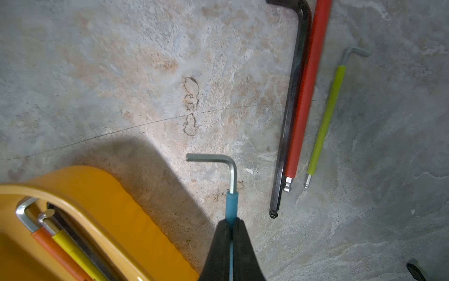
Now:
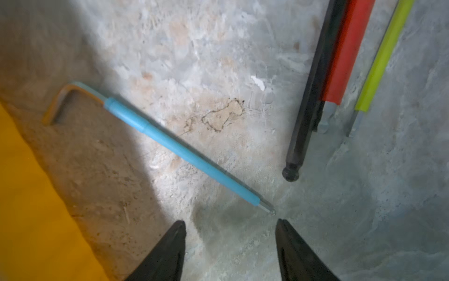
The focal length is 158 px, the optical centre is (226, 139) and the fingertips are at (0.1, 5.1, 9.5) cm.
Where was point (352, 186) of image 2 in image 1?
[314, 212]
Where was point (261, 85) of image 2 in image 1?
[251, 171]
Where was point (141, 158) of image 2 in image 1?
[194, 218]
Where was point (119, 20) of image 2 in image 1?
[179, 160]
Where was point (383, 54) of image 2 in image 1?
[318, 143]
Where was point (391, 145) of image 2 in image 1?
[335, 185]
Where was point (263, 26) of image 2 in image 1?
[248, 144]
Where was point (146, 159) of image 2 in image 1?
[197, 218]
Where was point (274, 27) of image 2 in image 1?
[254, 143]
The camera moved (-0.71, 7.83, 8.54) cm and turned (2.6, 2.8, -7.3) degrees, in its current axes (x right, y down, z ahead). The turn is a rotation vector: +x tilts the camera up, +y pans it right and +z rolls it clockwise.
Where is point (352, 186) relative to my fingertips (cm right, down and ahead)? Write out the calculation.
In image 1: (314, 212)
Lens distortion: small
Corrected for the turn = (314, 212) rotated by (-2.6, -2.8, 7.3) degrees = (296, 229)
Shift in x = 296 − 352 = -56 px
Pixels from centre = 296 − 226 = 70 px
Depth = (focal length × move right − pixels from centre × move ahead) / shift = (158 × (-0.71) − 70 × 8.54) / (-56) = (-112.18 − 597.8) / (-56) = -709.98 / (-56) = 12.7 cm
Right of the camera ≈ 10.1 cm
Down from the camera ≈ 3.6 cm
From the fingertips = (right, down, depth) − fingertips = (10.1, 3.6, 12.7) − (0.1, 5.1, 9.5) = (10.0, -1.5, 3.2) cm
Between the fingers? no
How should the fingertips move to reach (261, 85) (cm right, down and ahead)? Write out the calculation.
In image 1: (251, 171)
Lens distortion: small
Corrected for the turn = (251, 171) rotated by (-2.6, -2.8, 7.3) degrees = (239, 181)
Shift in y = 181 − 85 = 96 px
Pixels from centre = 181 − 139 = 42 px
Depth = (focal length × move down − pixels from centre × move ahead) / shift = (158 × 7.83 − 42 × 8.54) / 96 = (1237.14 − 358.68) / 96 = 878.46 / 96 = 9.2 cm
Right of the camera ≈ 2.0 cm
Down from the camera ≈ -2.9 cm
From the fingertips = (right, down, depth) − fingertips = (2.0, -2.9, 9.2) − (0.1, 5.1, 9.5) = (1.9, -8.0, -0.3) cm
Between the fingers? no
